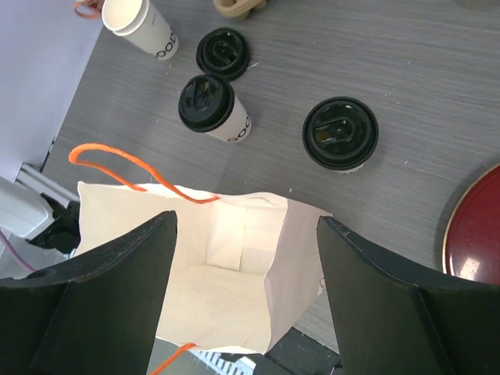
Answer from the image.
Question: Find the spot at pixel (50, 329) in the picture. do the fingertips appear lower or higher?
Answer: The fingertips are higher in the picture.

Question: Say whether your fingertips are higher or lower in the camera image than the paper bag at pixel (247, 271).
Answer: The fingertips are higher in the camera image.

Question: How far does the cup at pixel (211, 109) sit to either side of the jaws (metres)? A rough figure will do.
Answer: From here, 0.05 metres to the left.

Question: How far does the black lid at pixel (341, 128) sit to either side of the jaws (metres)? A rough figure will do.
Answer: From here, 0.11 metres to the right.

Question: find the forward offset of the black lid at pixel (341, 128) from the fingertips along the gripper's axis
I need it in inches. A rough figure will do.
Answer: Looks like 8 inches.

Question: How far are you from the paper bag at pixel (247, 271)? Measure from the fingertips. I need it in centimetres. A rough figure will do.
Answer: It measures 37 centimetres.

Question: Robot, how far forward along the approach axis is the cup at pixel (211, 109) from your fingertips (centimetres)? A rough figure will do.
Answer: 27 centimetres ahead.

